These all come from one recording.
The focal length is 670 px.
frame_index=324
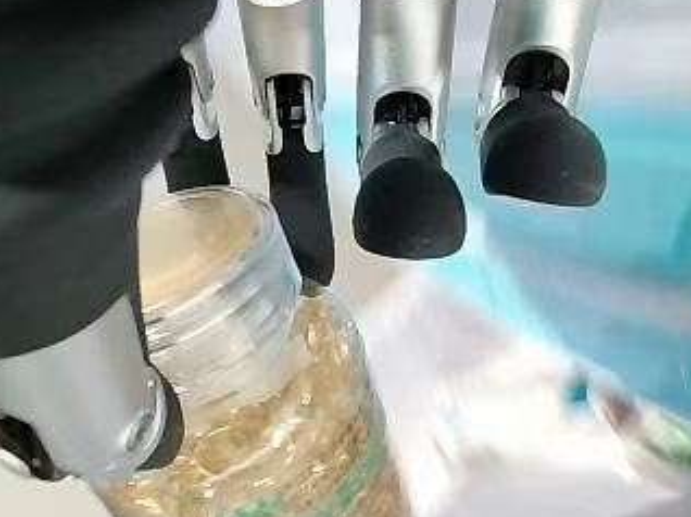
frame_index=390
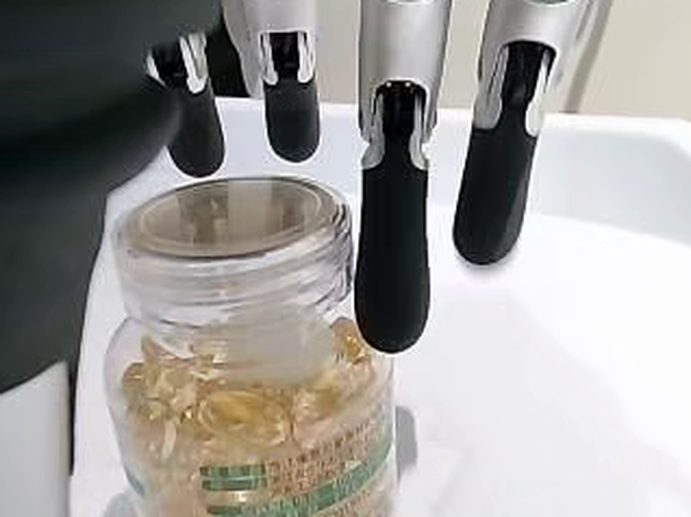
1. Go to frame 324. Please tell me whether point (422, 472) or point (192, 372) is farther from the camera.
Point (422, 472) is more distant.
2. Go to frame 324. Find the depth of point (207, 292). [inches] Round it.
Its depth is about 4 inches.
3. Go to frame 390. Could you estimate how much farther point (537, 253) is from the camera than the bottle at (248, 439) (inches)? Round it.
Around 9 inches, I think.
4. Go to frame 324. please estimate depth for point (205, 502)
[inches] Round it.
Close to 5 inches.
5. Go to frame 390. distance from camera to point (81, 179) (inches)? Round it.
I'd say 2 inches.
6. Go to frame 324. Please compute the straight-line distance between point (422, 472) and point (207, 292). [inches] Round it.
Close to 17 inches.
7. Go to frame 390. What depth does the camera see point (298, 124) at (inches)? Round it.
About 5 inches from the camera.
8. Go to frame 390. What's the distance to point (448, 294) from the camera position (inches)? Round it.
Roughly 12 inches.
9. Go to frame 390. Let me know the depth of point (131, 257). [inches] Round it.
About 4 inches.
